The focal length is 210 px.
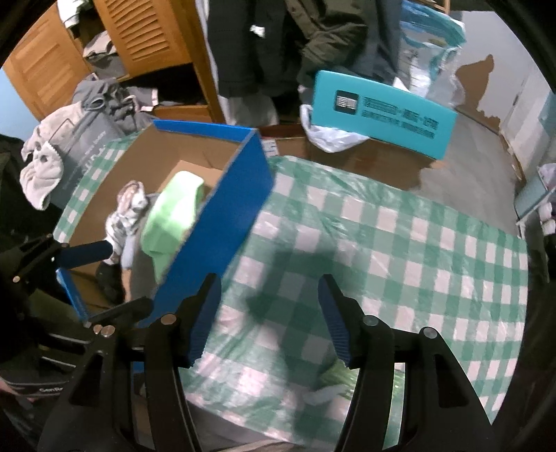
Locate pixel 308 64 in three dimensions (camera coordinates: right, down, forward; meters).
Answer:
(0.084, -0.339, 0.356)

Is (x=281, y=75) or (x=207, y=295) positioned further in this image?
(x=281, y=75)

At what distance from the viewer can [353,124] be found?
0.418 m

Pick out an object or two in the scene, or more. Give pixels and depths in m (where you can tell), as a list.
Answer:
- brown carton [365, 156]: 0.501 m
- teal box [382, 111]: 0.371 m
- wooden cabinet [139, 35]
- green-and-white checked cover [400, 243]: 0.274 m

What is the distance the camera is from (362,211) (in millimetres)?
298

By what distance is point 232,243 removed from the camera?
263 mm

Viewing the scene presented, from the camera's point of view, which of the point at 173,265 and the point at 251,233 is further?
the point at 251,233

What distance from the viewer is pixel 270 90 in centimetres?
49.4

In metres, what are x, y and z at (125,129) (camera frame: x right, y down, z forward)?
(-0.625, -0.418, 0.716)

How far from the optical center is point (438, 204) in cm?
26.7

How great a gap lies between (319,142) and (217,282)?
1.467 ft

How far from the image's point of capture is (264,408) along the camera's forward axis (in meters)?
0.193

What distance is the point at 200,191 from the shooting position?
266 mm

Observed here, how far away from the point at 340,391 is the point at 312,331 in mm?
91

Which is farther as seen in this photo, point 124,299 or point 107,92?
point 107,92

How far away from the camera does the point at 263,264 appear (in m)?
0.278

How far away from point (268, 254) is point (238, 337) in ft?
0.384

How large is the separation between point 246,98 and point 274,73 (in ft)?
0.806
